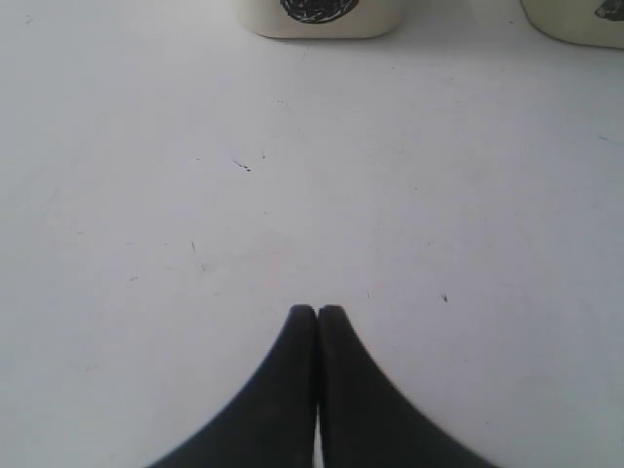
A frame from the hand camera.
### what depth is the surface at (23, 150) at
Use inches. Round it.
Roughly 12 inches from the viewpoint.

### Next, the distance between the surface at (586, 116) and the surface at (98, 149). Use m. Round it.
Just about 0.36 metres.

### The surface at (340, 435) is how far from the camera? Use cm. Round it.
About 7 centimetres.

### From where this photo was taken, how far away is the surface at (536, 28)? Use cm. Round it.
Roughly 47 centimetres.

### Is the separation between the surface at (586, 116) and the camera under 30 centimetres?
No

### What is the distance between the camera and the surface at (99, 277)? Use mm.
The camera is 247 millimetres from the surface at (99, 277).

